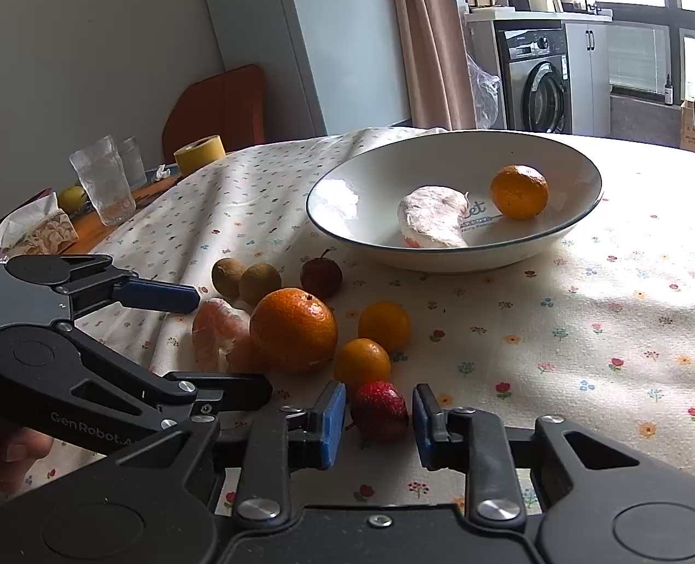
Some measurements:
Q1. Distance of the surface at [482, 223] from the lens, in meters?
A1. Roughly 0.272 m

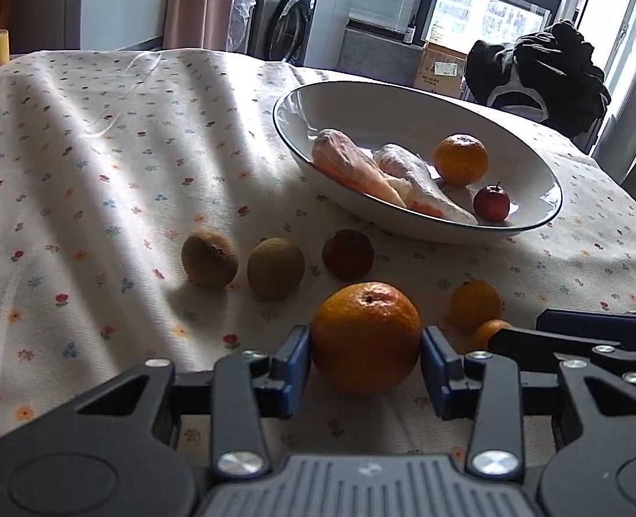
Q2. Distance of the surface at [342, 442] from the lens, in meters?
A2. Roughly 0.154 m

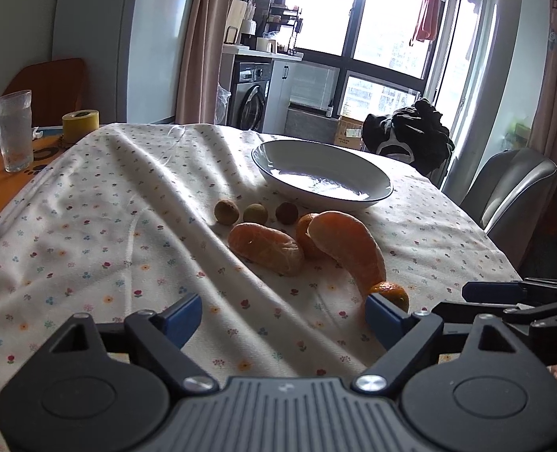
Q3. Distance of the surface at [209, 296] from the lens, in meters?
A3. Roughly 0.224 m

